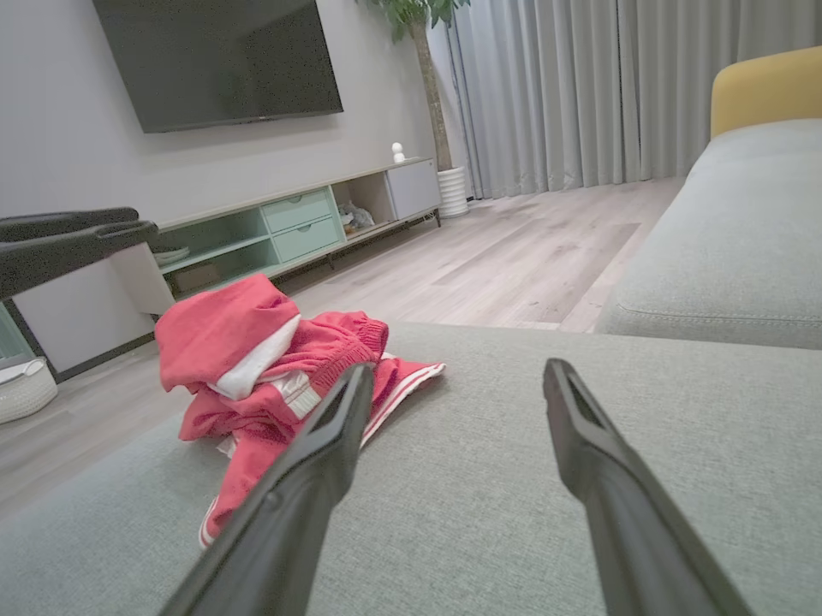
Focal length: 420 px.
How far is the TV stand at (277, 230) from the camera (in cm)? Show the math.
Physical span ≈ 37.0 cm
Endpoints: (268, 196), (289, 271)
Apparent span = √((289 - 268)² + (271 - 196)²) = 78 px
Depth = focal length · physical span / apparent span = 420 · 37.0 / 78 = 199.2 cm
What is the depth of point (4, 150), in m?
1.468
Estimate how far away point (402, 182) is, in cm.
277.5
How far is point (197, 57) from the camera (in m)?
1.917
